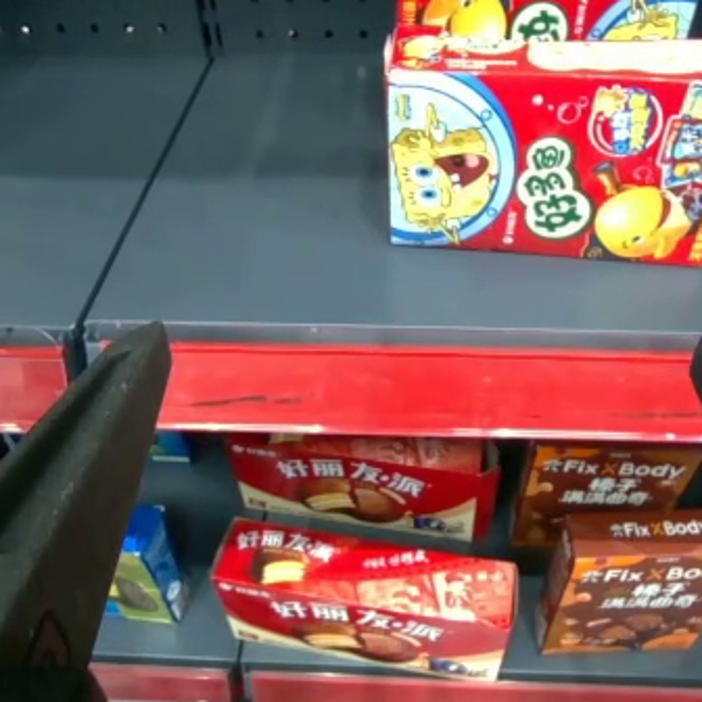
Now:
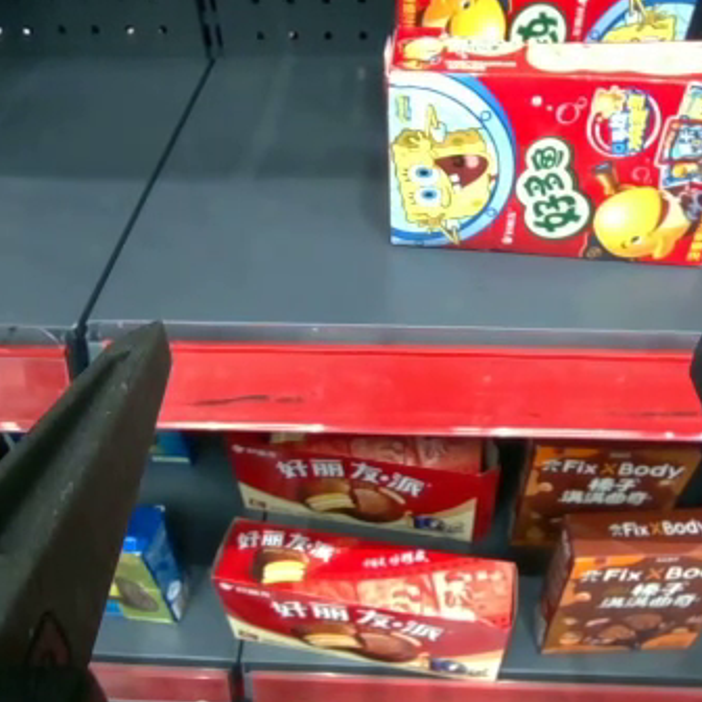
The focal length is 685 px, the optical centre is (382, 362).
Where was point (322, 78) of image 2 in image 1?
[322, 76]
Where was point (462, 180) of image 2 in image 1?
[463, 180]
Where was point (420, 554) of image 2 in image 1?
[421, 554]
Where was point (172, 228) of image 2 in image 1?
[170, 228]
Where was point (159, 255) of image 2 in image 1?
[158, 255]
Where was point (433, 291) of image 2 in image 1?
[433, 291]
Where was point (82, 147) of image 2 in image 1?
[80, 146]
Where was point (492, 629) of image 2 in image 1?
[492, 630]
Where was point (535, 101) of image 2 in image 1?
[536, 100]
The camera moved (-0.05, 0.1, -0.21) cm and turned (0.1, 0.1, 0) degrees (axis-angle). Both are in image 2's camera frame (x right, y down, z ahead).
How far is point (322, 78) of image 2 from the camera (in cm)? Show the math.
Match in image 1: (322, 76)
Lens distortion: small
Corrected for the turn = (322, 76) rotated by (-0.1, -0.1, 0) degrees = (321, 77)
Parallax in x = 321 − 322 = -1 px, too small to triangulate
Estimated depth ≈ 47.0 cm
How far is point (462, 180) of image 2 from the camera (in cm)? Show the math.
Match in image 1: (463, 180)
Lens distortion: small
Corrected for the turn = (463, 180) rotated by (-0.1, -0.1, 0) degrees = (462, 181)
Parallax in y = 181 − 180 = 1 px, too small to triangulate
Estimated depth ≈ 32.0 cm
